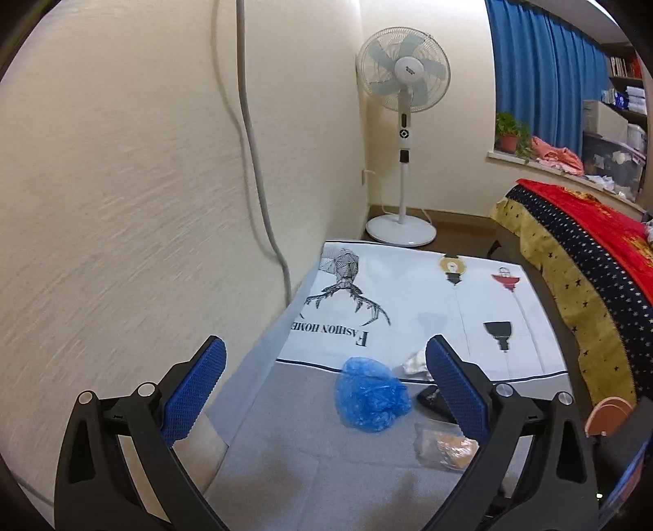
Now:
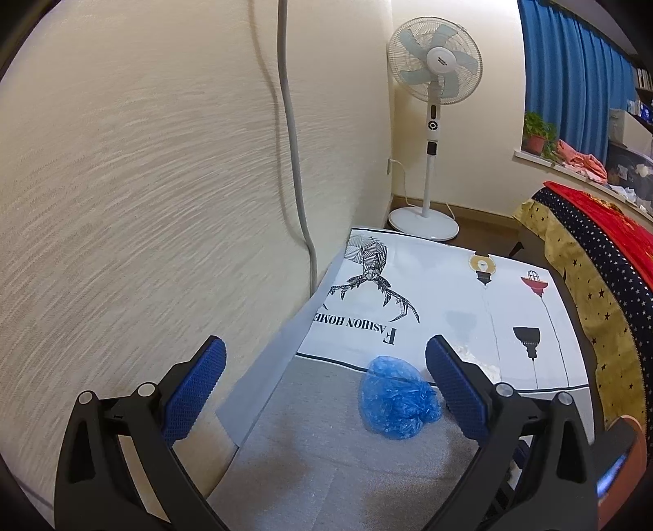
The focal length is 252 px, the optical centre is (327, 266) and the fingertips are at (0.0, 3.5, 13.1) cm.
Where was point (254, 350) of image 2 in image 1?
[236, 357]
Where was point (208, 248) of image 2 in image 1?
[190, 269]
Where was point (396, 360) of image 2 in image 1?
[368, 360]
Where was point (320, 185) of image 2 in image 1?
[293, 202]
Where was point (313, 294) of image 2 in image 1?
[288, 305]
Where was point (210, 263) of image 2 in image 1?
[193, 281]
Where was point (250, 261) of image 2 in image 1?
[228, 277]
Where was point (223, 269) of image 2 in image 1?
[204, 285]
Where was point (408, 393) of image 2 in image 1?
[380, 389]
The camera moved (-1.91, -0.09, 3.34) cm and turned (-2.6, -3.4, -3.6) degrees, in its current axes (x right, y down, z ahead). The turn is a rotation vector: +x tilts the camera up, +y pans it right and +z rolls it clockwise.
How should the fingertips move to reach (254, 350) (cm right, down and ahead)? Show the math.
In image 1: (236, 357)
Lens distortion: too large to triangulate
Estimated depth: about 23.8 cm
Right of the camera: about -7.4 cm
Down from the camera: about 8.5 cm
Offset = (right, down, depth) - fingertips = (-7.4, 8.5, 23.8) - (0.0, 3.5, 13.1) = (-7.4, 5.0, 10.7) cm
Between the fingers? no
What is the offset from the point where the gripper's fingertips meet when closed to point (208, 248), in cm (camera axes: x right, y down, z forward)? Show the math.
In image 1: (190, 269)
Lens distortion: too large to triangulate
Estimated depth: about 16.0 cm
Right of the camera: about -8.2 cm
Down from the camera: about -1.2 cm
Offset = (right, down, depth) - fingertips = (-8.2, -1.2, 16.0) - (0.0, 3.5, 13.1) = (-8.2, -4.7, 2.9) cm
Between the fingers? no
